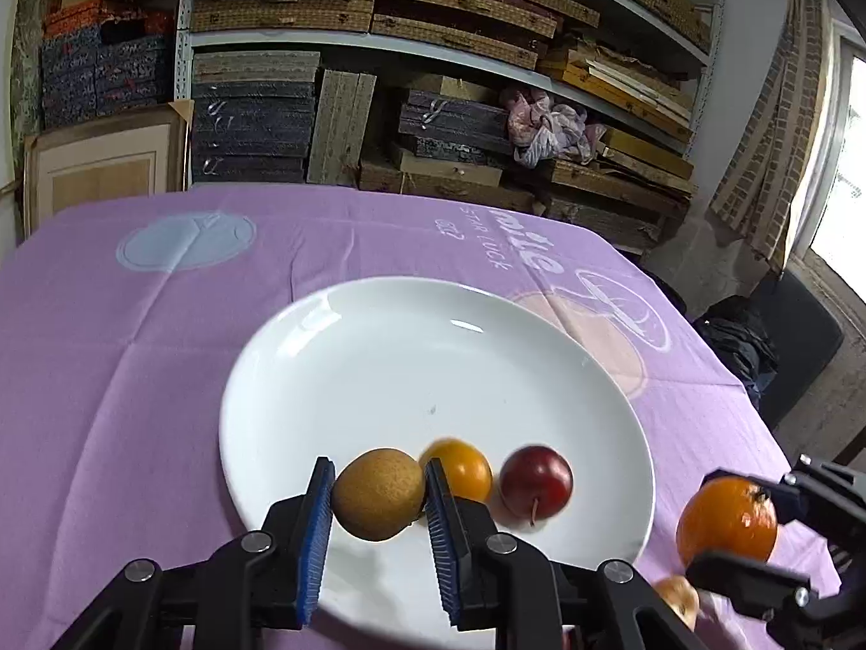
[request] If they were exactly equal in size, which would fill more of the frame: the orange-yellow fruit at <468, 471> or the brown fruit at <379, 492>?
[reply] the brown fruit
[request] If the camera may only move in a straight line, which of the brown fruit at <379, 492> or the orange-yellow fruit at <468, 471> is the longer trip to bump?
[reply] the orange-yellow fruit
